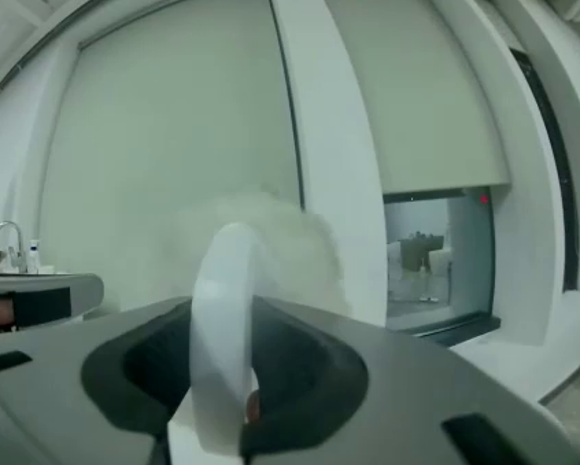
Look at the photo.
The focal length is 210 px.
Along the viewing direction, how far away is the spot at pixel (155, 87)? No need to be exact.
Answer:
0.78 metres
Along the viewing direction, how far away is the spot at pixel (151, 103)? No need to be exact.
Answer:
0.78 metres
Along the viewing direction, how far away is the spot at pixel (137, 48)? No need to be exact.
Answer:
0.76 metres
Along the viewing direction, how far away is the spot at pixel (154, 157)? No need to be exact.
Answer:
0.79 metres
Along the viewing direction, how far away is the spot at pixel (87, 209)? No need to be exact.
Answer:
0.78 metres
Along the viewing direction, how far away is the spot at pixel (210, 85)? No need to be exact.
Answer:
0.80 metres
